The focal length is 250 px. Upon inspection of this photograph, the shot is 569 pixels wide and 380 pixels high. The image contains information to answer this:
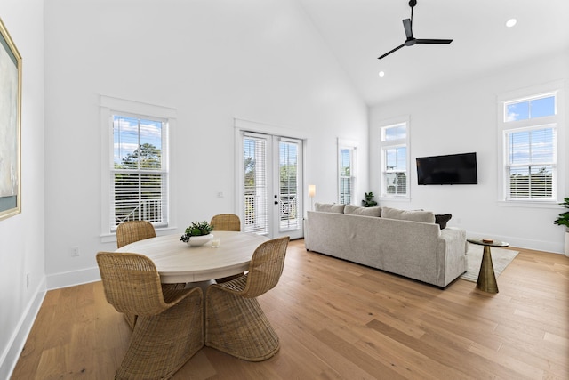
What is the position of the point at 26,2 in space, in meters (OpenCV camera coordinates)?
(-2.28, -1.65, 2.25)

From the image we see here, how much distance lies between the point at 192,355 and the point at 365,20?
20.2 feet

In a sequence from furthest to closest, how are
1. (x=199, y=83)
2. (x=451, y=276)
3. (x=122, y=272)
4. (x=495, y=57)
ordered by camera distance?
(x=495, y=57), (x=199, y=83), (x=451, y=276), (x=122, y=272)

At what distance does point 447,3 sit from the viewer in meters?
4.34

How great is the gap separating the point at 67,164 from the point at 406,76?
22.1 feet

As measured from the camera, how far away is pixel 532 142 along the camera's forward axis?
4.86 m

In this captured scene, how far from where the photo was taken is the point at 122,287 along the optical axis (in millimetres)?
1468

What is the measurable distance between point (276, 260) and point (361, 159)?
6019mm

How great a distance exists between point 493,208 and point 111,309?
6.72 meters

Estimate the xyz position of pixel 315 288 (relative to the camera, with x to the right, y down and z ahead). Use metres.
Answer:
(0.36, 1.16, 3.00)

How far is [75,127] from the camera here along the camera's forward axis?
3189 millimetres

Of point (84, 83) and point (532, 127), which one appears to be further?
point (532, 127)

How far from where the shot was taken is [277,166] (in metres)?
5.37

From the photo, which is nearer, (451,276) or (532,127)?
(451,276)

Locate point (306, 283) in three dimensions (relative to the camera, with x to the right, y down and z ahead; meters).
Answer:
(0.27, 1.16, 3.16)

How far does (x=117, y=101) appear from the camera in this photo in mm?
3430

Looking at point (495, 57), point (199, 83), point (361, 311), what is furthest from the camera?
point (495, 57)

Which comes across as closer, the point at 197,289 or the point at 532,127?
the point at 197,289

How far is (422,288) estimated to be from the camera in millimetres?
2986

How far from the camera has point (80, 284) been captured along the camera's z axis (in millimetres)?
3201

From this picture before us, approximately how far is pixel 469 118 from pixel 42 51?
7340 millimetres

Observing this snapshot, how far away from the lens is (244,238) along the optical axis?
249 centimetres

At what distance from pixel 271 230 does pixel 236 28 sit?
12.6ft
